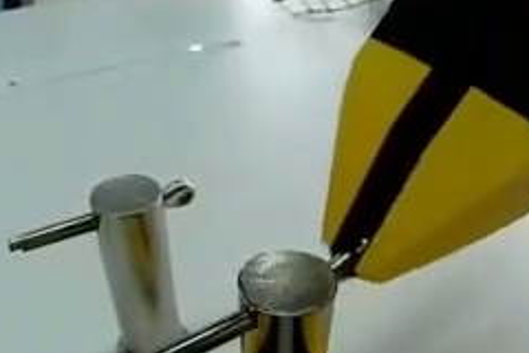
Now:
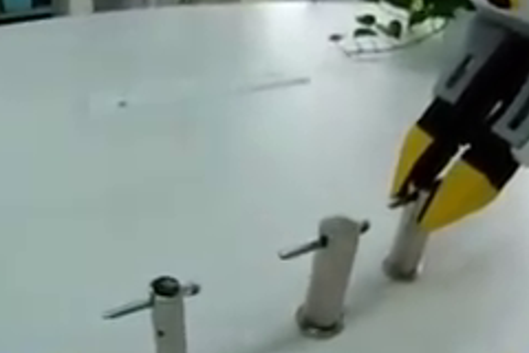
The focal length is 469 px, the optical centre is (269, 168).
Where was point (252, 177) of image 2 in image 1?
[130, 150]
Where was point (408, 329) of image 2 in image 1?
out of view
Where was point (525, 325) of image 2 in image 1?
[513, 342]
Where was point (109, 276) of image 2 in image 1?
out of view
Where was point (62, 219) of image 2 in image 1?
out of view
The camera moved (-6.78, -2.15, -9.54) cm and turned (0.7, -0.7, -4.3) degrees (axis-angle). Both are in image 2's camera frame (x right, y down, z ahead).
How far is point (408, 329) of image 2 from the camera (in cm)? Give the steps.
Match in image 1: out of view, so can't triangulate
Depth ≈ 24.1 cm
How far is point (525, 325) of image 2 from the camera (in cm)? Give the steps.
Match in image 1: (513, 342)
Lens distortion: too large to triangulate
Depth ≈ 24.4 cm
